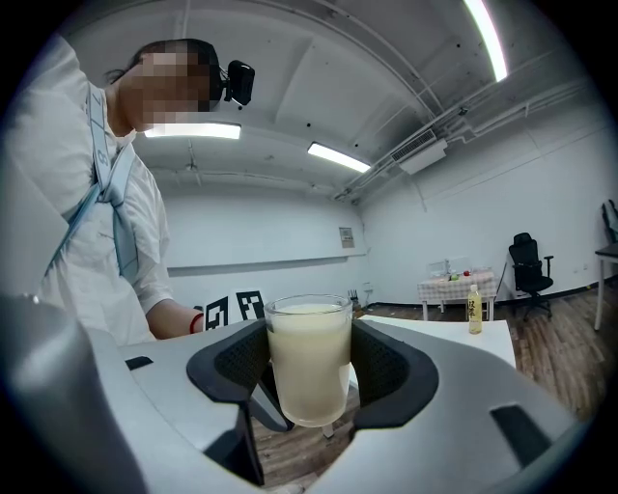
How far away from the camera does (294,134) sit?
6.337 ft

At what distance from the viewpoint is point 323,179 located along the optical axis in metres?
3.158

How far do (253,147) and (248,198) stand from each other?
0.971 m

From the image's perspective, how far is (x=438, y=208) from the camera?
2.262 metres

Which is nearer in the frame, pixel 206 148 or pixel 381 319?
pixel 381 319

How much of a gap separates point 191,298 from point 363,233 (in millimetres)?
4219

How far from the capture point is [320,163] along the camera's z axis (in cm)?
271.6

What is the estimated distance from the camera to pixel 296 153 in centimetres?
238.2

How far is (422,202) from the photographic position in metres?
2.551

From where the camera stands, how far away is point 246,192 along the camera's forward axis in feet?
8.744

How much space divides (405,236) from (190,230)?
4.272 m

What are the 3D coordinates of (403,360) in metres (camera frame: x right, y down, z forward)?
(0.036, 0.044, 0.042)

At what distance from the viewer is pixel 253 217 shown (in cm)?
264.5

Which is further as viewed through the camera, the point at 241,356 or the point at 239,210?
the point at 239,210

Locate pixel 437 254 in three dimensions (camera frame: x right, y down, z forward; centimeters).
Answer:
(250.9, 14.4, 232.0)

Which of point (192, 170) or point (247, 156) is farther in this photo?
point (247, 156)

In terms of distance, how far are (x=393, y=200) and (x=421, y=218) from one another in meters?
0.828

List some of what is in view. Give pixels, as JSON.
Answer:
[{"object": "brim-full milky glass cup", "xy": [309, 352]}]
